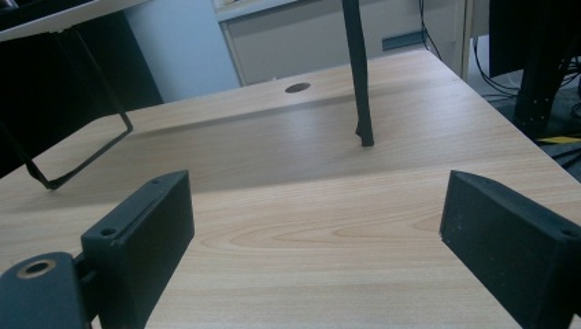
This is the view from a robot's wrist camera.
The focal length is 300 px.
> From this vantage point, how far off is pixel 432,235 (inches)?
7.8 inches
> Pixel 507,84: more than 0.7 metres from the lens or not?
yes
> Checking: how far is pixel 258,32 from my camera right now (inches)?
63.5 inches
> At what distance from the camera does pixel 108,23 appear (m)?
1.483 metres
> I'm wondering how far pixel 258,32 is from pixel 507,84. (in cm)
138.3 centimetres
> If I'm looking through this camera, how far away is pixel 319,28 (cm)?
154.4 centimetres
